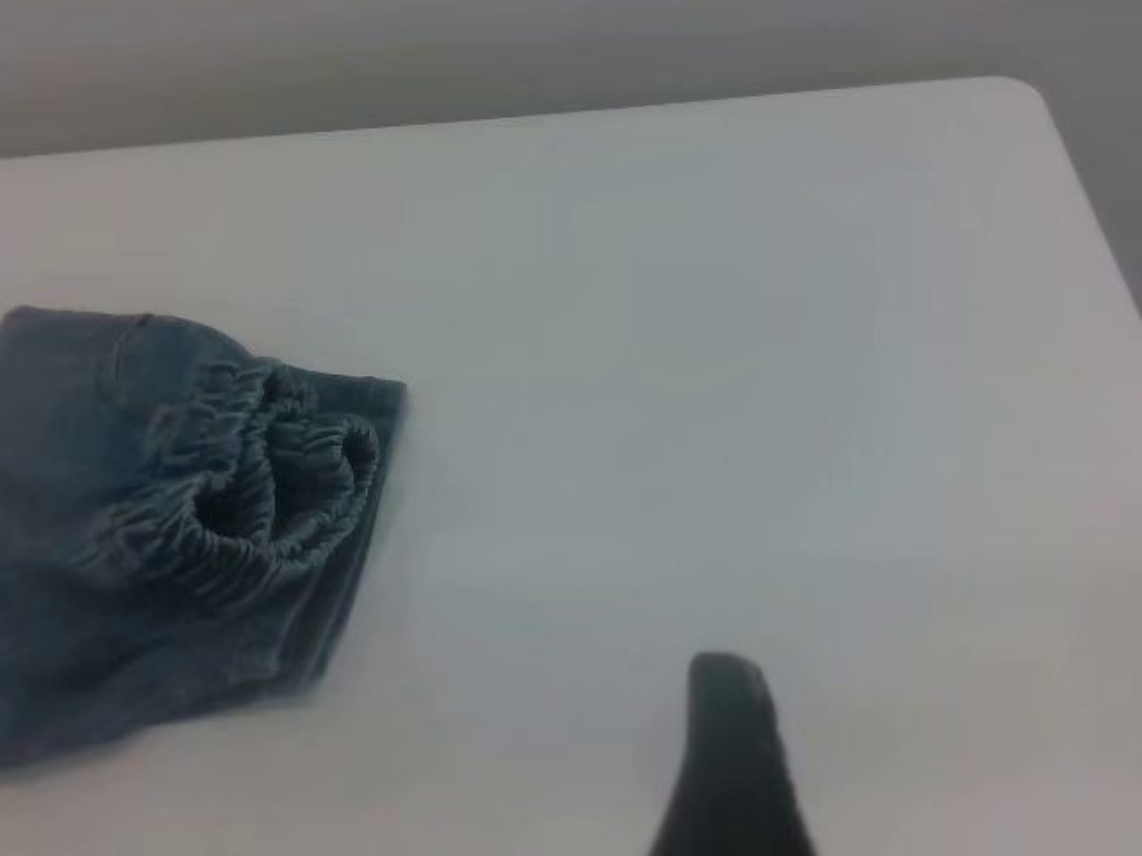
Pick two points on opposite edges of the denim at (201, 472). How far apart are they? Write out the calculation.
Physical size: about 18.5 cm
Opposite edges: (201, 327), (201, 710)
Apparent size = 710 - 327 = 383 px
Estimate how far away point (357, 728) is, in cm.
46.1
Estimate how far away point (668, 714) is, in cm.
45.3
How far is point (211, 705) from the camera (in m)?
0.469
